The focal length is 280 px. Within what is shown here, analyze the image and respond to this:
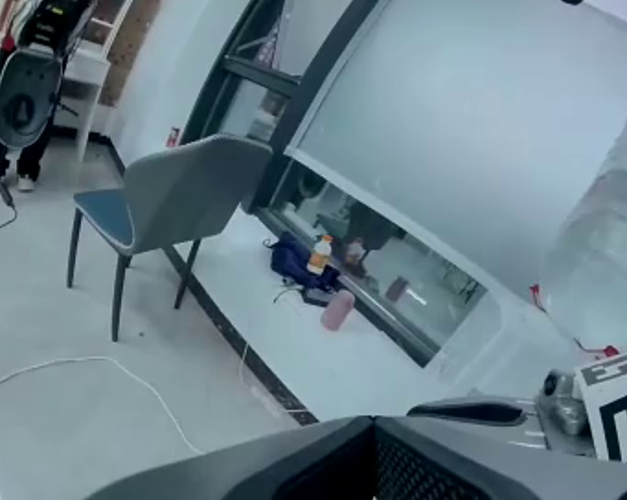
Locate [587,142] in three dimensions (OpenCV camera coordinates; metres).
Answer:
(0.915, -0.412, 0.648)

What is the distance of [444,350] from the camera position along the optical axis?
55.8 cm

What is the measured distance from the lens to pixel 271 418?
957mm

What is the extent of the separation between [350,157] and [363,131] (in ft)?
0.432

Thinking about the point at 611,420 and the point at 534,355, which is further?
the point at 534,355

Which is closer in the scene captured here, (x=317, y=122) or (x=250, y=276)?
(x=250, y=276)

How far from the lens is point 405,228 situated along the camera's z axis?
1.085m

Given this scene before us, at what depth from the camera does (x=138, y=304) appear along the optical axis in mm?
1175

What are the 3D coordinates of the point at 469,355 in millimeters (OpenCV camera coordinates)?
(233, 161, 356)

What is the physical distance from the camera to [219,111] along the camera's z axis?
2.032m

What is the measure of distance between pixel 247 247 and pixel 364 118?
2.562ft

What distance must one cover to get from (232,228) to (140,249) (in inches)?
21.89

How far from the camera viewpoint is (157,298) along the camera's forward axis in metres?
1.261

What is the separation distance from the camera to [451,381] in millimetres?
353

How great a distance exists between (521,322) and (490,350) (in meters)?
0.073

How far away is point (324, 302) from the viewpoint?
1.066 metres

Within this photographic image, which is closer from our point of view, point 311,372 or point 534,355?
point 534,355
